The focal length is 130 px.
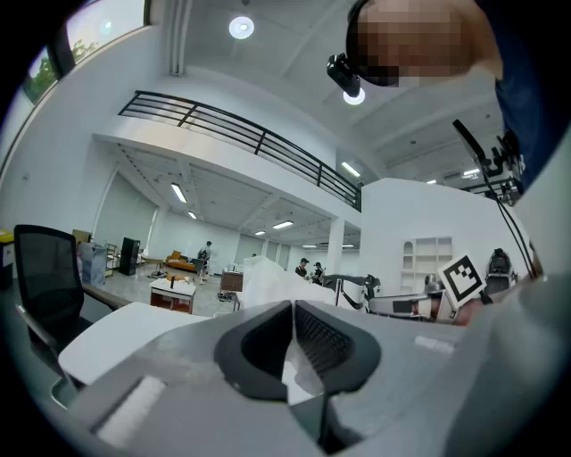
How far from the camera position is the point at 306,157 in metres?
2.891

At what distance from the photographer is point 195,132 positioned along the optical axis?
5.174 feet

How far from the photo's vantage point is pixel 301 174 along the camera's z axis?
2.804 meters

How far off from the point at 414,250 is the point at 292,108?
4331 millimetres

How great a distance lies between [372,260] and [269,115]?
414.3cm

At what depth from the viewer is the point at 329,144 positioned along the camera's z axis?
3421 millimetres

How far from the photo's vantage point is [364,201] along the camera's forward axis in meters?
3.420

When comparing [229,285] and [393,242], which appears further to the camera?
[229,285]

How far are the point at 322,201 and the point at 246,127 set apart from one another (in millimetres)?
2175

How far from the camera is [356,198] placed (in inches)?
143.28

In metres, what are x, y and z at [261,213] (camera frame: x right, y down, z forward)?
(-0.863, -0.593, 4.126)

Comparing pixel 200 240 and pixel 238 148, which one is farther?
pixel 200 240

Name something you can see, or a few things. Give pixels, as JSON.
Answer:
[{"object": "paper", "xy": [263, 286]}]

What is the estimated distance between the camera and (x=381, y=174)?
14.269 feet

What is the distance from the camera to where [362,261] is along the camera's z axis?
3030 millimetres

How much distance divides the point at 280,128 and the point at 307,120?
101.7 centimetres

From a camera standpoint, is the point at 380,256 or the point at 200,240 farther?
the point at 200,240

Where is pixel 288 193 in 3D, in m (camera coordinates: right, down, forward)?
(-0.015, -0.703, 2.331)
